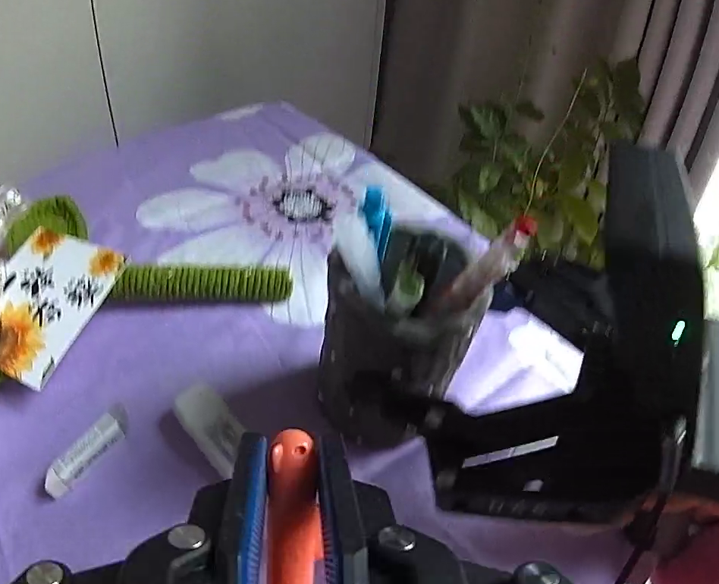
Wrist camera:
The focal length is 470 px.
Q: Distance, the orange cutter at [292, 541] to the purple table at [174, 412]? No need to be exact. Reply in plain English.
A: Looks like 16 centimeters.
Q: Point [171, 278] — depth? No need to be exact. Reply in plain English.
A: Maybe 28 centimeters.
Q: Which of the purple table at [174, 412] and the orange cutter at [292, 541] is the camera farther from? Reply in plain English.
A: Looks like the purple table.
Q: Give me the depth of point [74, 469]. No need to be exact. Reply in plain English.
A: It's roughly 19 centimeters from the lens.
